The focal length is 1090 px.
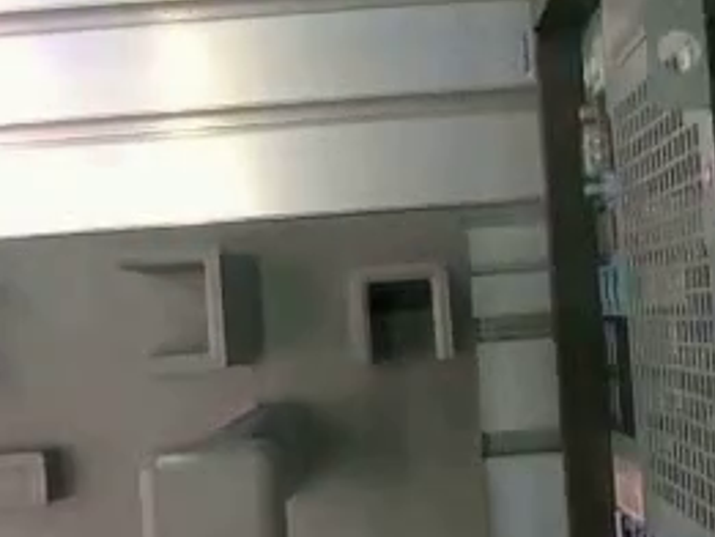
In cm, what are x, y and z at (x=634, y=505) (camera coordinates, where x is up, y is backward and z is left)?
(-7.2, -32.4, -8.4)

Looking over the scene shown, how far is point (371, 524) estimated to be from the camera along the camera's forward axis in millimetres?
366

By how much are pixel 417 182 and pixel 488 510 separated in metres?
0.115

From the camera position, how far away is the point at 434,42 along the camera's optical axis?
37.7 centimetres

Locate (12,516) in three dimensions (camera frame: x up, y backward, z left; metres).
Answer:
(-0.083, -0.369, 0.115)

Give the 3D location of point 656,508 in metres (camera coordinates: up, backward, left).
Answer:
(-0.066, -0.296, -0.083)

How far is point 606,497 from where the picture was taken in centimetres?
35.1

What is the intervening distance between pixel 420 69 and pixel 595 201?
0.257 feet

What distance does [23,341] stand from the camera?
372 mm

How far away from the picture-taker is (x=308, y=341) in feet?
1.209

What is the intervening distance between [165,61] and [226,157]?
1.56 inches

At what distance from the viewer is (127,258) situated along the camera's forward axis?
335 mm

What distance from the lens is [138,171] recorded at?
380mm

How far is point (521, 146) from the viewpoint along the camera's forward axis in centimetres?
37.5

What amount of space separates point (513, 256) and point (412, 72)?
0.238 feet

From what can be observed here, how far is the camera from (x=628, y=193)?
0.306m

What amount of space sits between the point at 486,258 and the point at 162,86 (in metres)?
0.127
